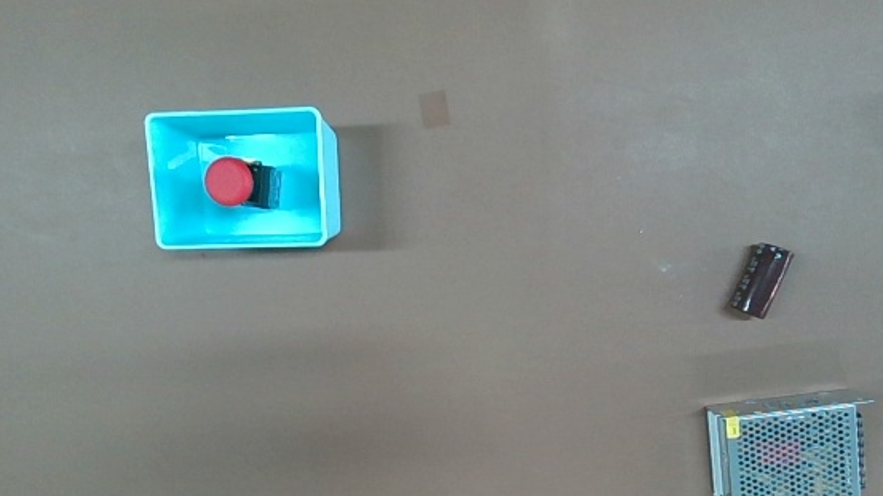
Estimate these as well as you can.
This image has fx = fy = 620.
3D dist the red button at pixel <229, 177> to the cyan box at pixel <293, 141> = 9 cm
the red button width = 4 cm
